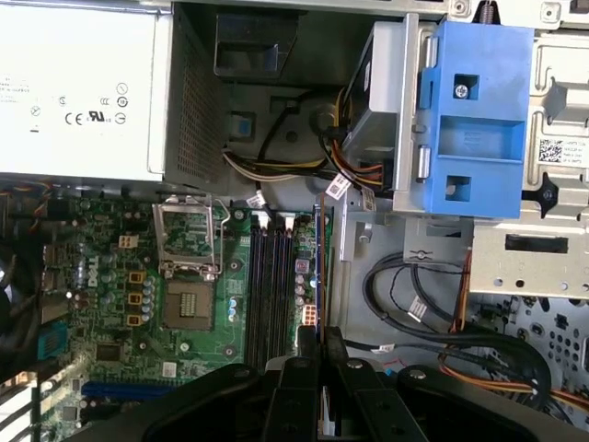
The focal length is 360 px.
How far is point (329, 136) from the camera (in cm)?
25.7
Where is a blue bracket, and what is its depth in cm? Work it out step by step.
Pixel: (475, 91)
Opposite edges: (465, 215), (479, 24)
Apparent size = √((479 − 465)² + (215 − 24)²) = 192 px
True size ≈ 8.1 cm
Distance = focal length × true size ÷ apparent size = 360 × 8.1 ÷ 192 = 15.2 cm
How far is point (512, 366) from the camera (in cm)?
27.5
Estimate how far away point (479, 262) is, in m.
0.164
